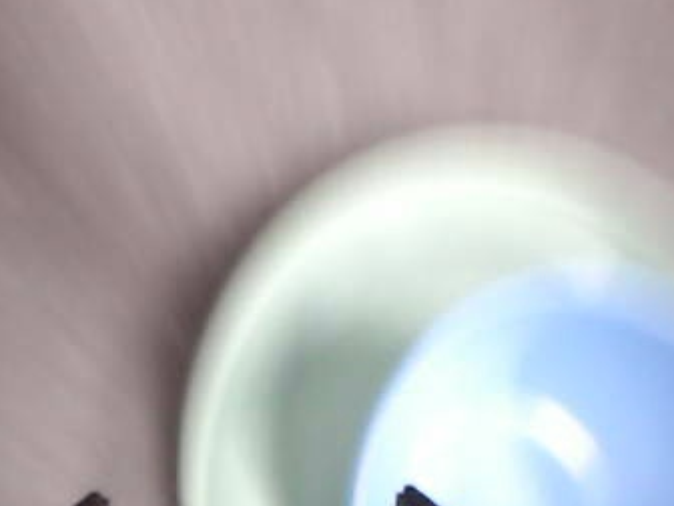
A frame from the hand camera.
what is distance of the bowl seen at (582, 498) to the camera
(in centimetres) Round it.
Approximately 30 centimetres.

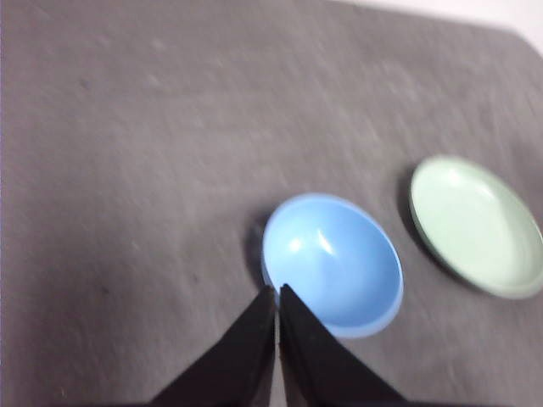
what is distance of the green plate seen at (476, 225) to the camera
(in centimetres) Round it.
Approximately 52 centimetres.

